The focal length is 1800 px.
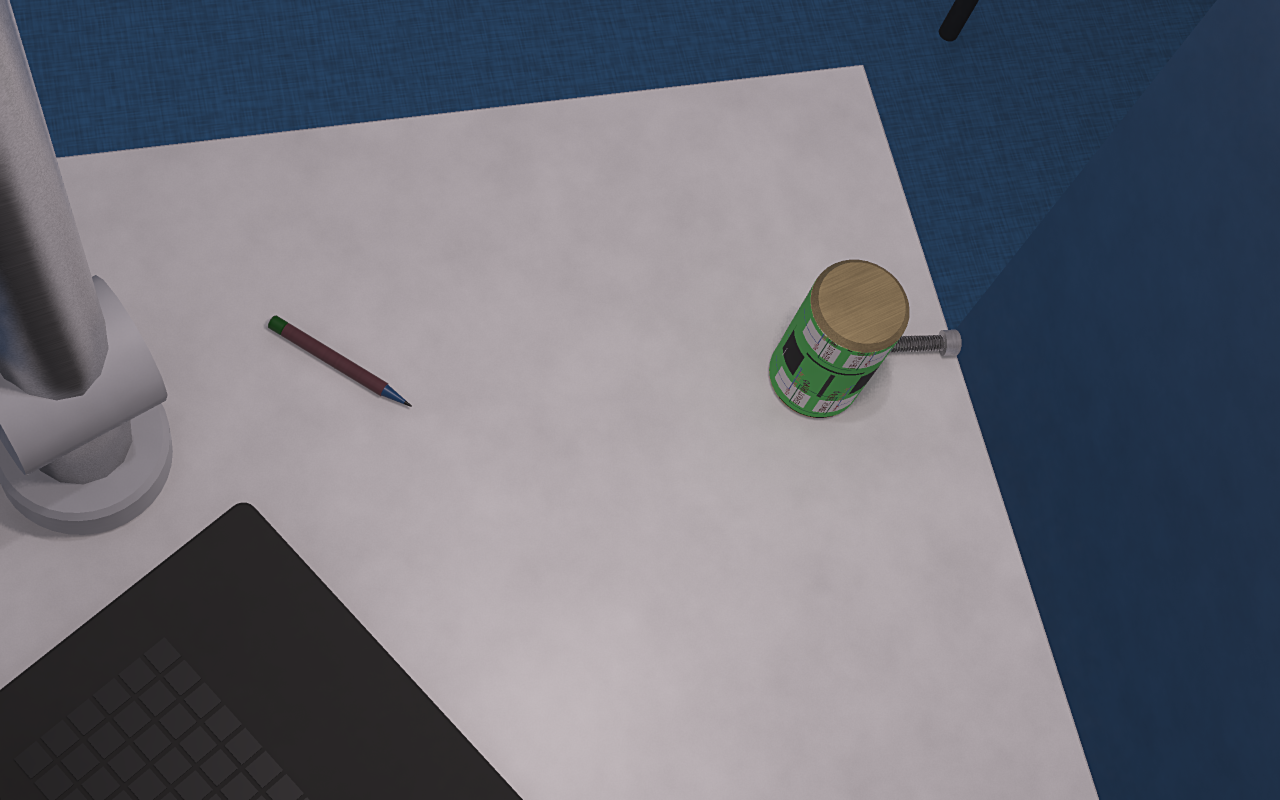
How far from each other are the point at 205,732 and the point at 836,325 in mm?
465

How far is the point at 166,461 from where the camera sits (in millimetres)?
1139

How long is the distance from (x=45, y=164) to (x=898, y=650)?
0.641 metres

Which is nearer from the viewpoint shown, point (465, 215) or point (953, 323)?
point (465, 215)

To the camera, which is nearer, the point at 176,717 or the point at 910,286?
the point at 176,717

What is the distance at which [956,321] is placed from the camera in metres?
2.362

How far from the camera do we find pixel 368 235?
4.112ft

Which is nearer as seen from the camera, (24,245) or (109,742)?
(24,245)

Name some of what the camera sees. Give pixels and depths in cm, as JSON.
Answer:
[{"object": "pen", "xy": [334, 359], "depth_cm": 120.3}, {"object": "can", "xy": [838, 338], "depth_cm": 114.9}]

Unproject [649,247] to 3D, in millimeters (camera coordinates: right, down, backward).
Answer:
(7, -109, -1288)

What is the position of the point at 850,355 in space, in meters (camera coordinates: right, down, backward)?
(0.135, -0.029, -1.157)

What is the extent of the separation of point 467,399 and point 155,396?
24.3cm

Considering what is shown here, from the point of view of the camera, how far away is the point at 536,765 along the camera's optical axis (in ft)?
3.716

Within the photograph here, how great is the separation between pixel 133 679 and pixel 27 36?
1426mm

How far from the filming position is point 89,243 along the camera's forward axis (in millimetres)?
1215

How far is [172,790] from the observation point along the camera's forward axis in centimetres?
107.8

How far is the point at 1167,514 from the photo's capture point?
1637mm

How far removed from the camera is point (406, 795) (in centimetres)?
110.0
